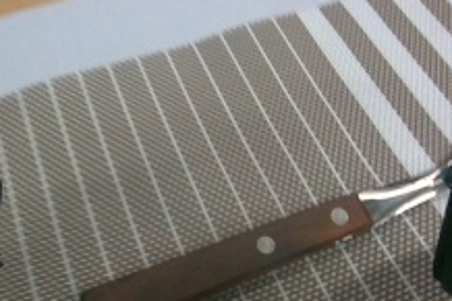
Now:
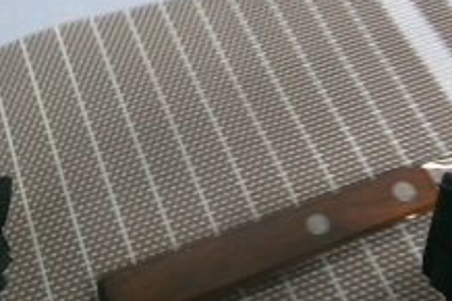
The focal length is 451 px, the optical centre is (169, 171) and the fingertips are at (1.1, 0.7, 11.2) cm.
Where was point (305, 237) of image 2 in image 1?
[256, 256]
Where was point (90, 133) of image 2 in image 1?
[75, 170]
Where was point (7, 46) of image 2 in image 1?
[4, 96]
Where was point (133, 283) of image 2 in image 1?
[110, 296]
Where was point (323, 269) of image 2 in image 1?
[274, 284]
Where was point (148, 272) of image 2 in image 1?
[122, 287]
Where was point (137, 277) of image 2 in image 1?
[113, 291]
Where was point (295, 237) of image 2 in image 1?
[247, 256]
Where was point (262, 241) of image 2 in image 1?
[219, 260]
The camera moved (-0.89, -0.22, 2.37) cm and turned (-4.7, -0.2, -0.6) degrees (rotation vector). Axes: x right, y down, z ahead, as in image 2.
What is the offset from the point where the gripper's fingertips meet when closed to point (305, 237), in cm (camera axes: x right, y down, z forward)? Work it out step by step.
Match in image 1: (256, 256)
Lens distortion: small
With the camera's turn undone = (256, 256) rotated by (4.7, 0.2, 0.6) degrees = (256, 219)
Parallax in x = 256 − 305 = -49 px
Pixels from centre = 256 − 169 = 87 px
Depth = (focal length × move right − pixels from centre × move ahead) ÷ parallax = (451 × (-0.89) − 87 × 2.37) ÷ (-49) = (-401.39 − 206.19) ÷ (-49) = -607.58 ÷ (-49) = 12.4 cm
Right of the camera = (x − centre x) × depth ÷ focal length = (305 − 169) × 12.4 ÷ 451 = 3.7 cm
Down from the camera = (y − centre y) × depth ÷ focal length = (237 − 171) × 12.4 ÷ 451 = 1.8 cm
From the fingertips = (right, down, depth) − fingertips = (3.7, 1.8, 12.4) − (1.1, 0.7, 11.2) = (2.6, 1.1, 1.2) cm
Is that point where the fingertips would close? maybe
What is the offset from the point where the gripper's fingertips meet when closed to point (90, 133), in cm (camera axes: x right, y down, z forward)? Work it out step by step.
Match in image 1: (75, 170)
Lens distortion: small
With the camera's turn undone = (75, 170) rotated by (4.7, 0.2, 0.6) degrees = (77, 132)
Parallax in x = 77 − 90 = -13 px
Pixels from centre = 77 − 169 = -92 px
Depth = (focal length × move right − pixels from centre × move ahead) ÷ parallax = (451 × (-0.89) − (-92) × 2.37) ÷ (-13) = (-401.39 − (-218.04)) ÷ (-13) = -183.35 ÷ (-13) = 14.1 cm
Right of the camera = (x − centre x) × depth ÷ focal length = (90 − 169) × 14.1 ÷ 451 = -2.5 cm
Down from the camera = (y − centre y) × depth ÷ focal length = (133 − 171) × 14.1 ÷ 451 = -1.2 cm
From the fingertips = (right, down, depth) − fingertips = (-2.5, -1.2, 14.1) − (1.1, 0.7, 11.2) = (-3.6, -1.9, 2.9) cm
Is that point where the fingertips would close? no
